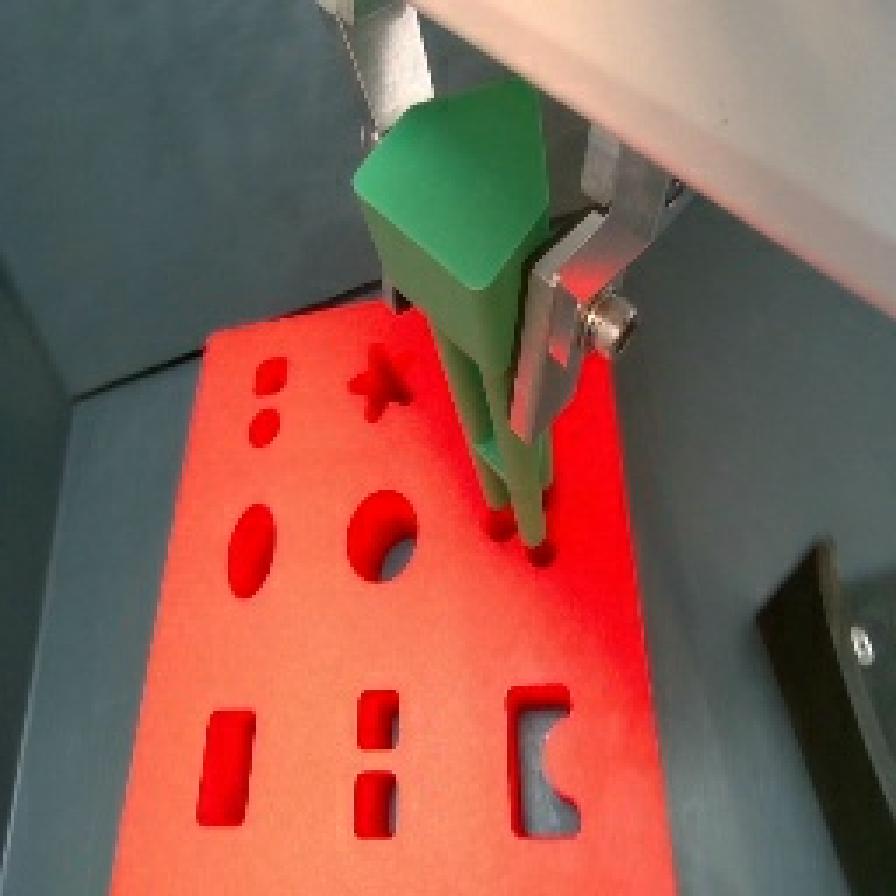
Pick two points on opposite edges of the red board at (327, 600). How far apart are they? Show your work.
Real size: about 22.6 cm
Edges: (162, 600), (635, 600)
Size in pixels = 635 - 162 = 473 px
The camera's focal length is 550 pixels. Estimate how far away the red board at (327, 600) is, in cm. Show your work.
Depth = focal length * real size / size in pixels = 550 * 22.6 / 473 = 26.3 cm
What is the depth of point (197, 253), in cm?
37.5
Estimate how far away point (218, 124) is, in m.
0.351
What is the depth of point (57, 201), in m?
0.367
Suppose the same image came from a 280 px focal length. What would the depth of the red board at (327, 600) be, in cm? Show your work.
Depth = focal length * real size / size in pixels = 280 * 22.6 / 473 = 13.4 cm
